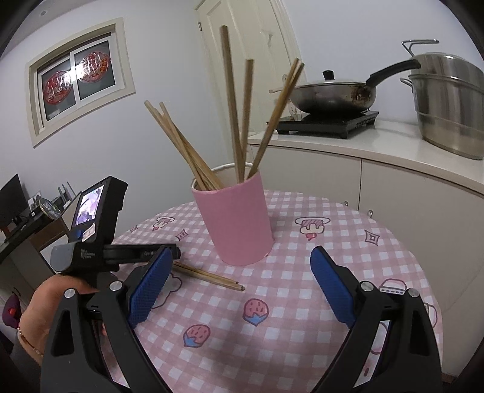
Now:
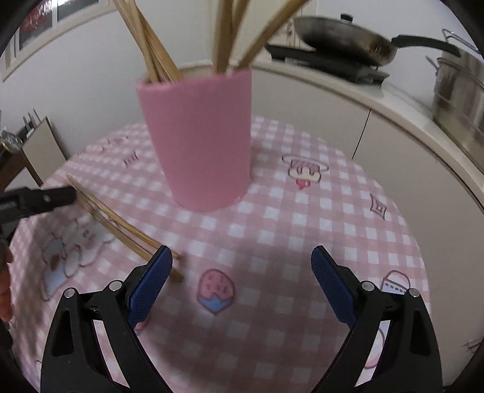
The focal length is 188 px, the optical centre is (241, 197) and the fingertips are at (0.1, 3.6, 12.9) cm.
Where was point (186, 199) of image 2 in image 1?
[230, 259]
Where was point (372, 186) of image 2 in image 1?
[367, 223]
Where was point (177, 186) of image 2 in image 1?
[223, 252]
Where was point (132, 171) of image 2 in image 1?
[185, 243]
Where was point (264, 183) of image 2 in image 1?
[283, 241]
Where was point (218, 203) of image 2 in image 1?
[252, 259]
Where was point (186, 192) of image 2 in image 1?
[230, 255]
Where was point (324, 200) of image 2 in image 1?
[327, 244]
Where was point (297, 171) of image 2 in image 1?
[306, 228]
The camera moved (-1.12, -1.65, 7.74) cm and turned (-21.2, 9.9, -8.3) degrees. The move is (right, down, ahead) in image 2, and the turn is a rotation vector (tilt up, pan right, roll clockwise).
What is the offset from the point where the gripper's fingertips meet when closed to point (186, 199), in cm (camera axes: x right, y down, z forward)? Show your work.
In image 1: (230, 259)
Lens distortion: too large to triangulate
Depth by eye ≈ 15.2 cm
Right of the camera ≈ -4.6 cm
Down from the camera ≈ 0.2 cm
Offset = (right, down, depth) − fingertips = (-4.6, 0.2, 15.2) − (0.1, 3.6, 12.9) = (-4.7, -3.4, 2.3) cm
Would the fingertips close on that exact spot? no
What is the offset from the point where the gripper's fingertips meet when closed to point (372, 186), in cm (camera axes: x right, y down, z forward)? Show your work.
In image 1: (367, 223)
Lens distortion: significant, but it mostly cancels in the depth
Corrected for the turn = (367, 223) rotated by (21.2, -9.9, 8.3) degrees = (325, 168)
Shift in x = 325 − 372 = -47 px
Pixels from centre = 325 − 241 = 84 px
Depth = (focal length × move right − pixels from centre × move ahead) ÷ shift = (188 × (-1.12) − 84 × 7.74) ÷ (-47) = (-210.56 − 650.16) ÷ (-47) = -860.72 ÷ (-47) = 18.3 cm
Right of the camera ≈ 15.5 cm
Down from the camera ≈ -1.3 cm
Offset = (right, down, depth) − fingertips = (15.5, -1.3, 18.3) − (0.1, 3.6, 12.9) = (15.4, -4.9, 5.4) cm
Would the fingertips close on that exact spot? no
